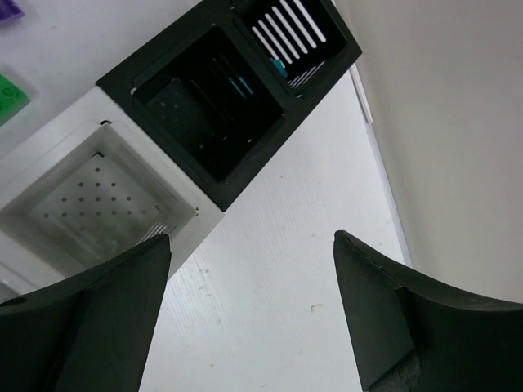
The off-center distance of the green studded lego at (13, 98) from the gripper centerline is 7.3 inches to the left.
